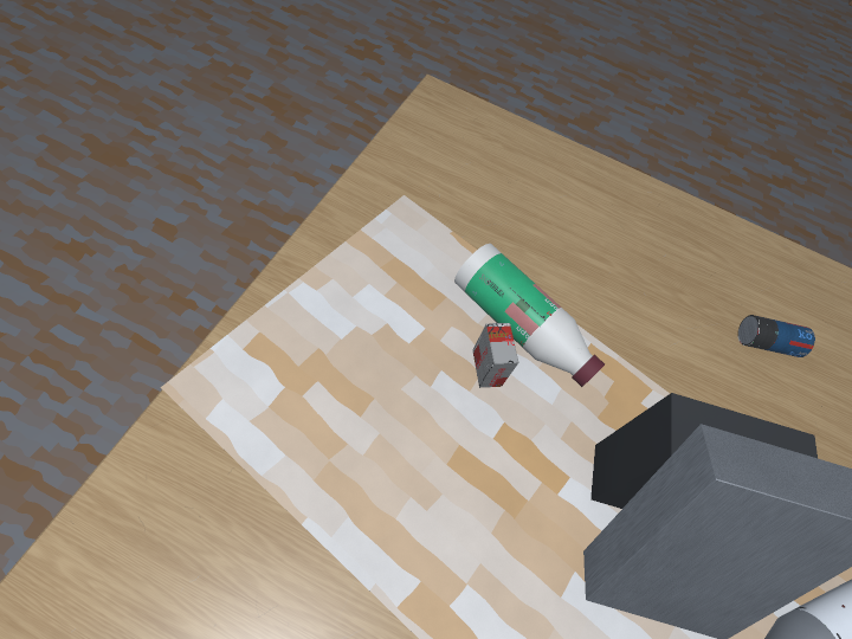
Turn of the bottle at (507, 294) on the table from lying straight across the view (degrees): 47°
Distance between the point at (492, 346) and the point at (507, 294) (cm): 6.1 centimetres
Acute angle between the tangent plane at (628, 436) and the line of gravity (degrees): 0°
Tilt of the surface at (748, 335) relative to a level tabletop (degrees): 90°
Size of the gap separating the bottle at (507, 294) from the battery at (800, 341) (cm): 17.8 centimetres
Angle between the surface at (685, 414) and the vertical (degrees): 90°
